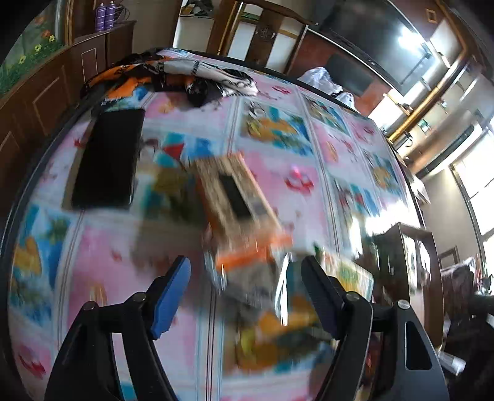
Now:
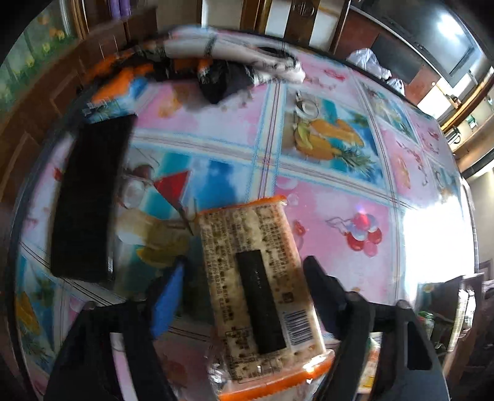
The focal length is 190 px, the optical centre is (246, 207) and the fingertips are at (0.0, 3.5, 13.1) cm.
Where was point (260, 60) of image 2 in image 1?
[227, 79]
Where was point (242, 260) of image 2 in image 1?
[223, 179]
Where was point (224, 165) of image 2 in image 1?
[205, 141]
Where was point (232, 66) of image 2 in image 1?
[209, 82]
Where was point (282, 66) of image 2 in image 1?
[242, 84]
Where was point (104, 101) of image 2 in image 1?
[116, 97]
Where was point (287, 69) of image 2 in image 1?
[245, 86]
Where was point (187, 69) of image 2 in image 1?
[177, 82]
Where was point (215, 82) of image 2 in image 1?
[197, 93]
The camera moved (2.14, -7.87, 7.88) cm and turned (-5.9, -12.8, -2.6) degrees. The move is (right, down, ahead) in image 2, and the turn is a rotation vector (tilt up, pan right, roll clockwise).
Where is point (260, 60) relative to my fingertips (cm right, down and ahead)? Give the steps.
Match in image 1: (227, 79)
Lens distortion: too large to triangulate
Depth ≈ 17.0 cm
Right of the camera ≈ 1.6 cm
Down from the camera ≈ -17.0 cm
Offset = (right, down, depth) - fingertips = (1.6, -17.0, 17.0) - (0.0, 3.5, 13.1) = (1.6, -20.5, 3.9) cm
Is that point where the fingertips would close? no
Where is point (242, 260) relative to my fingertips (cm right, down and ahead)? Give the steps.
Match in image 1: (223, 179)
Lens distortion: small
Without the rotation = (223, 179) rotated by (5.9, 12.8, 2.6) degrees = (267, 159)
Parallax in y = 159 - 260 = -101 px
Pixels from centre = 159 - 207 = -48 px
Depth = (focal length · move down - pixels from centre · move ahead) / parallax = (190 · (-7.87) - (-48) · 7.88) / (-101) = (-1495.3 - (-378.24)) / (-101) = -1117.06 / (-101) = 11.1 cm
Right of the camera = (x - centre x) · depth / focal length = (242 - 246) · 11.1 / 190 = -0.2 cm
Down from the camera = (y - centre y) · depth / focal length = (260 - 207) · 11.1 / 190 = 3.1 cm
Offset = (right, down, depth) - fingertips = (-0.2, 3.1, 11.1) - (0.0, 3.5, 13.1) = (-0.2, -0.4, -2.0) cm
Is that point where the fingertips would close? yes
